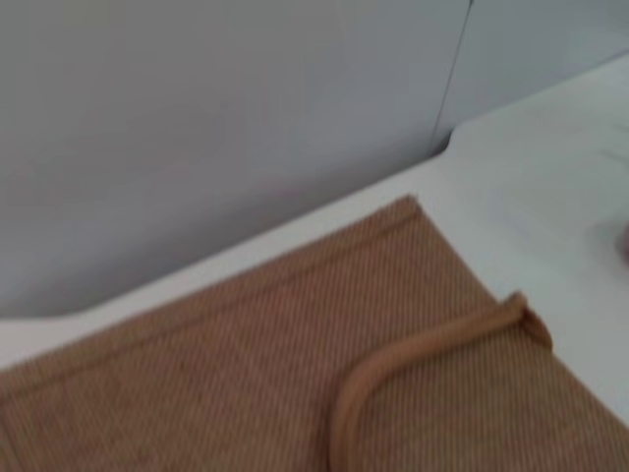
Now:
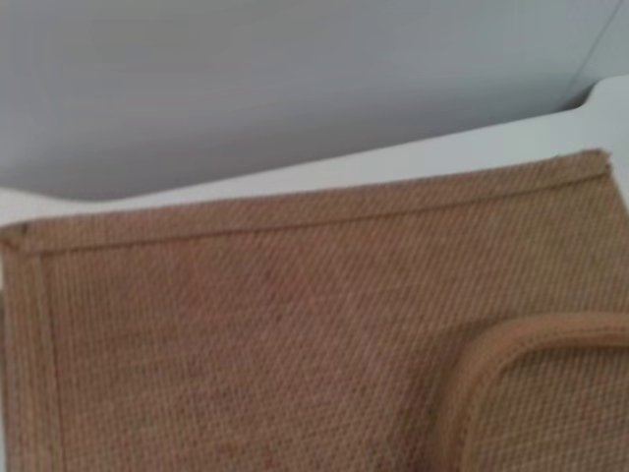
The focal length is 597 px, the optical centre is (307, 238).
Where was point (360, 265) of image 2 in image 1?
[253, 335]
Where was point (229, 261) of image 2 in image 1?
[148, 364]
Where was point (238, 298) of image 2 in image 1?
[163, 391]
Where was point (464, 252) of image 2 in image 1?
[330, 300]
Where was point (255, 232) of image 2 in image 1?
[162, 335]
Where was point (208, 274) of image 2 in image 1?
[134, 380]
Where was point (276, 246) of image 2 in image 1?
[183, 340]
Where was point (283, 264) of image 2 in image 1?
[192, 353]
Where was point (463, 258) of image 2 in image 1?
[330, 305]
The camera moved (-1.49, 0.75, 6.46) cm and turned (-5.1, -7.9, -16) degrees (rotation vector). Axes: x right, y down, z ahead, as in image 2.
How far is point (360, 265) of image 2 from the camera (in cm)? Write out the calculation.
Match in image 1: (253, 335)
Lens distortion: small
Without the rotation = (253, 335) rotated by (5.1, 7.9, 16) degrees = (318, 274)
Disparity in x = 318 - 360 = -42 px
Pixels from centre = 318 - 307 = 11 px
Depth = (focal length * move right - pixels from centre * move ahead) / disparity = (597 * (-1.49) - 11 * 6.46) / (-42) = (-889.53 - 71.06) / (-42) = -960.59 / (-42) = 22.9 cm
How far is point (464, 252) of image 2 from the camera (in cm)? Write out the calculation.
Match in image 1: (330, 300)
Lens distortion: small
Without the rotation = (330, 300) rotated by (5.1, 7.9, 16) degrees = (401, 263)
Disparity in x = 401 - 464 = -63 px
Pixels from centre = 401 - 307 = 94 px
Depth = (focal length * move right - pixels from centre * move ahead) / disparity = (597 * (-1.49) - 94 * 6.46) / (-63) = (-889.53 - 607.24) / (-63) = -1496.77 / (-63) = 23.8 cm
